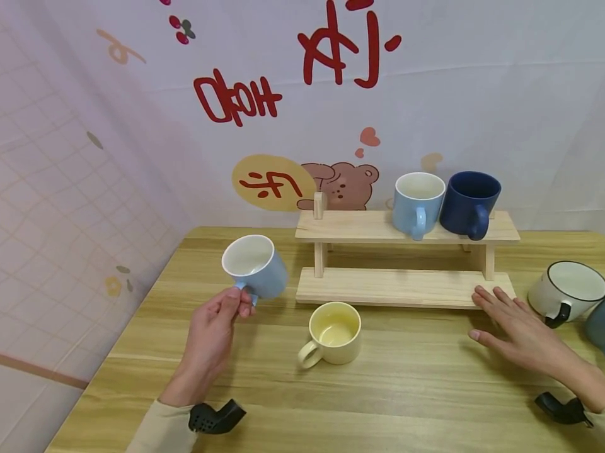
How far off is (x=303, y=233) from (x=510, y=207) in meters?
0.459

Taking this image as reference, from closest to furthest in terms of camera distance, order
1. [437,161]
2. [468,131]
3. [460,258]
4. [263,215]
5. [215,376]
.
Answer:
[215,376]
[468,131]
[437,161]
[460,258]
[263,215]

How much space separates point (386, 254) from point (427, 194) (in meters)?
0.208

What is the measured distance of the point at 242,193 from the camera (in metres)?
0.682

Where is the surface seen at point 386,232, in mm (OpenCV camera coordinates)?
(150, 13, 512)

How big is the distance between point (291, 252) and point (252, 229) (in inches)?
5.62

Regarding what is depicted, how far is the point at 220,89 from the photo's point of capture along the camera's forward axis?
1.598 ft

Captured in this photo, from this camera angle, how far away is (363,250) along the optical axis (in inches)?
25.35

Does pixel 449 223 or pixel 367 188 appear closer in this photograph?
pixel 449 223

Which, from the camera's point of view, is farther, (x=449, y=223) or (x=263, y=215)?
(x=263, y=215)

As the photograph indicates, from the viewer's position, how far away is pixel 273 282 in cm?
48.9

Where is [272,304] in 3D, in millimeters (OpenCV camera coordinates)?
(-60, 173, 603)

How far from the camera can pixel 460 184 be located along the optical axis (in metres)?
0.441

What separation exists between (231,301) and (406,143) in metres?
0.424

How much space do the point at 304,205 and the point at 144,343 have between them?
42.5 centimetres

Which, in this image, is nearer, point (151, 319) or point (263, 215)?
point (151, 319)

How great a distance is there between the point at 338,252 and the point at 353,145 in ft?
0.891

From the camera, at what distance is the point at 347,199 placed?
2.128ft

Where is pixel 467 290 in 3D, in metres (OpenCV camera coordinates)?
(0.298, 0.129, 0.497)

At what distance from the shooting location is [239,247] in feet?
1.519

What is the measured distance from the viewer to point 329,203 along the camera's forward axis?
666 mm

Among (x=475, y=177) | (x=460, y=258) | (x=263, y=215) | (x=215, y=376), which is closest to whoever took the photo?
(x=215, y=376)

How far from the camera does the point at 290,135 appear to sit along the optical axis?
55.4cm
